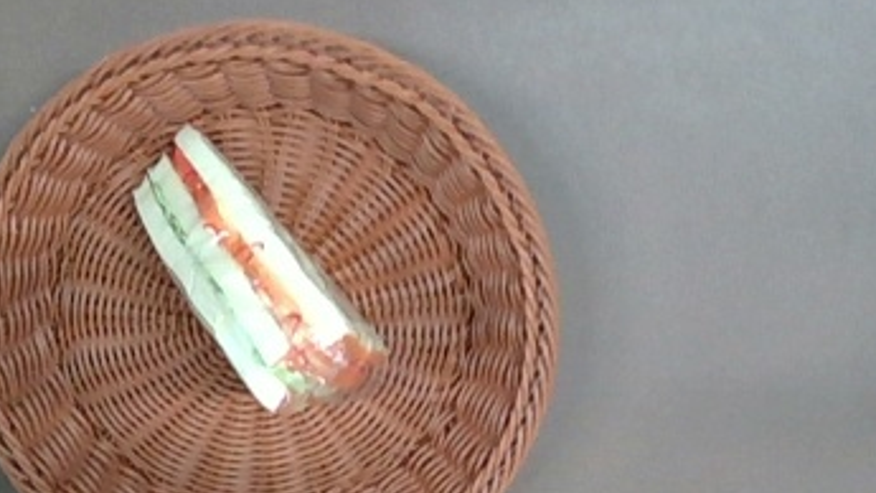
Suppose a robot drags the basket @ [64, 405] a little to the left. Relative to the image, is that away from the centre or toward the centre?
away from the centre
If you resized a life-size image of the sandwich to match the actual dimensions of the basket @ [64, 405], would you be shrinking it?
no
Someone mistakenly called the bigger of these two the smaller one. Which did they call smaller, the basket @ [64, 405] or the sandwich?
the basket
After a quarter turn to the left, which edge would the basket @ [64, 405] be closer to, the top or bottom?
bottom
